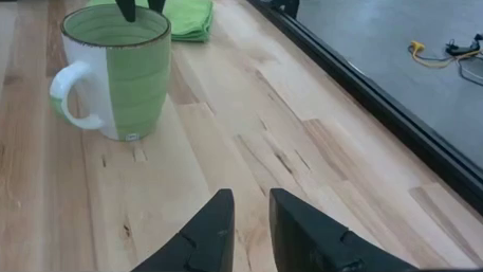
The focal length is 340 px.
Before I pick it up, is the green mug located at (116, 49) wider than 6 cm?
[A] No
[B] Yes
[B]
Distance between the green mug located at (116, 49) and the green cloth located at (187, 11) please
[A] 15.9 cm
[B] 71.4 cm
[C] 33.7 cm
[C]
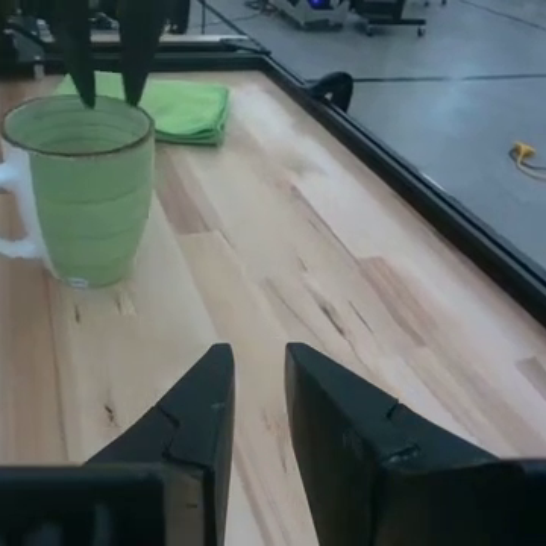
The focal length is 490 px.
Distance between the green cloth located at (187, 105) and the green mug located at (76, 172) please
[A] 32.3 cm
[B] 48.7 cm
[A]
